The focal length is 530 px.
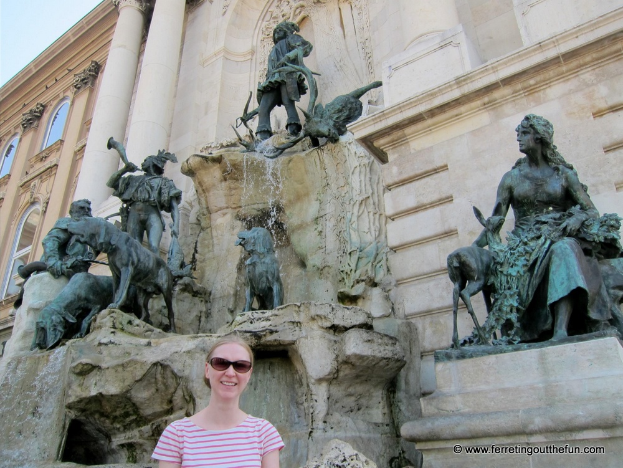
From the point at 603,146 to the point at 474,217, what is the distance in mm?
1373

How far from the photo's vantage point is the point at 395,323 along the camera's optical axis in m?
5.36

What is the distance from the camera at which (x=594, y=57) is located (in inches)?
211

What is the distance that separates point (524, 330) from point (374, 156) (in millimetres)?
3568

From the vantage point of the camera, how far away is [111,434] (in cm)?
508

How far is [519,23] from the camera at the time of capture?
20.3 ft

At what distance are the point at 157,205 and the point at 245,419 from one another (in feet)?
23.4

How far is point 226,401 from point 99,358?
368 centimetres

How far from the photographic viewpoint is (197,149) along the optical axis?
1210 cm

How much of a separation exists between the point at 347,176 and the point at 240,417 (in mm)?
5803

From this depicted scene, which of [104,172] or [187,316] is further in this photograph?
[104,172]

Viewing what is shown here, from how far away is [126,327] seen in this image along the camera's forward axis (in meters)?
5.93

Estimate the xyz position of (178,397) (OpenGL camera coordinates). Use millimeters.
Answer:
(-1210, -1491, -4785)

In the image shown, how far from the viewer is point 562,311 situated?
3627 mm

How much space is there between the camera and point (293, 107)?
9.90 m

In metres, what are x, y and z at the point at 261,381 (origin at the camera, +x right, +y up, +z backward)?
(-0.45, -1.35, -4.81)

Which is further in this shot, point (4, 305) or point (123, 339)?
point (4, 305)

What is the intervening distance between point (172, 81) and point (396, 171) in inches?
315

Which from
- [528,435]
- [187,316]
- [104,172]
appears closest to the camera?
[528,435]

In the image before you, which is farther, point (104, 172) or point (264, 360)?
point (104, 172)

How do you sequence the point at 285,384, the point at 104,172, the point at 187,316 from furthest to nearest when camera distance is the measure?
the point at 104,172
the point at 187,316
the point at 285,384

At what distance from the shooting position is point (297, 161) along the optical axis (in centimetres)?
806

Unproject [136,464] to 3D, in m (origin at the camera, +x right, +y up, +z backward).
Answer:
(-1.44, -1.90, -4.32)
